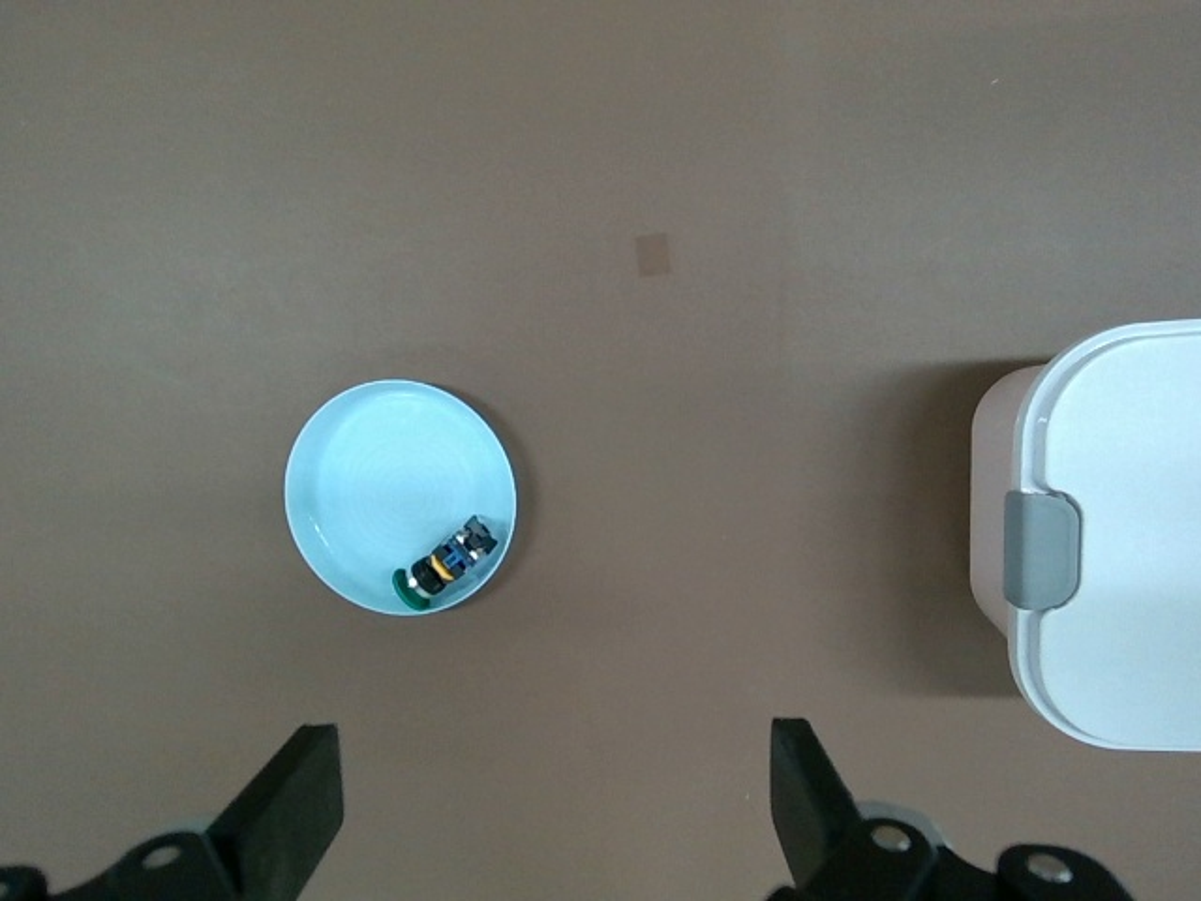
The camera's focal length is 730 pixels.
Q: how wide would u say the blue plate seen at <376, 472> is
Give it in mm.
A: 187 millimeters.
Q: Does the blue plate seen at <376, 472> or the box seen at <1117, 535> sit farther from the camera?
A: The blue plate.
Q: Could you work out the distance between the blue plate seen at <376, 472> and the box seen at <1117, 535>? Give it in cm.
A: 49.6 centimeters.
